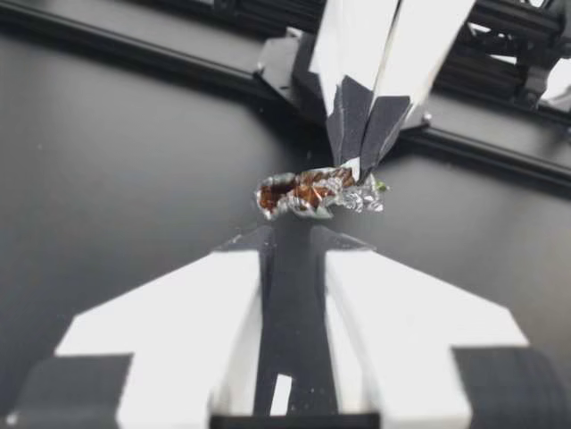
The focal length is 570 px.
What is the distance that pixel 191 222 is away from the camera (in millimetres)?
438

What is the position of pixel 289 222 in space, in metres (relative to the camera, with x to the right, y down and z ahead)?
(-0.011, 0.009, 0.465)

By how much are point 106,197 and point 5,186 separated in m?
0.071

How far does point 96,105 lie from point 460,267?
356 mm

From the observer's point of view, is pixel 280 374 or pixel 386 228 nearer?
pixel 280 374

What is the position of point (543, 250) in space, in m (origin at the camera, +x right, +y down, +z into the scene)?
(0.219, 0.036, 0.519)

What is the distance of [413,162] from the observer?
58.1 cm

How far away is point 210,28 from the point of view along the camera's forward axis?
27.94 inches

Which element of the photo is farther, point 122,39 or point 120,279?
point 122,39

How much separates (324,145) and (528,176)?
23.0cm

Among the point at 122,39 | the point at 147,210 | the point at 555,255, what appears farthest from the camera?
the point at 122,39

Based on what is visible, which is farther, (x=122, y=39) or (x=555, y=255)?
(x=122, y=39)

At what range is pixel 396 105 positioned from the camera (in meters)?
0.255

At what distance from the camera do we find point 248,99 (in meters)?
0.599

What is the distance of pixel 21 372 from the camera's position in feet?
1.033

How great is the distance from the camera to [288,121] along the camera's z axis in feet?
1.912

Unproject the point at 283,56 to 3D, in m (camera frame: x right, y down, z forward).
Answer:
(-0.022, -0.172, 0.632)

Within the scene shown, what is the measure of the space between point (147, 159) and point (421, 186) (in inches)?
10.09

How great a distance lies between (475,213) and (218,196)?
24.4 cm

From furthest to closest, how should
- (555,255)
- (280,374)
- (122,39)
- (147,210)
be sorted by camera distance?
(122,39) → (555,255) → (147,210) → (280,374)

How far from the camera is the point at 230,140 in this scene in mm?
534

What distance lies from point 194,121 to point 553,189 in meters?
0.382

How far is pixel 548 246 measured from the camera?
1.724ft
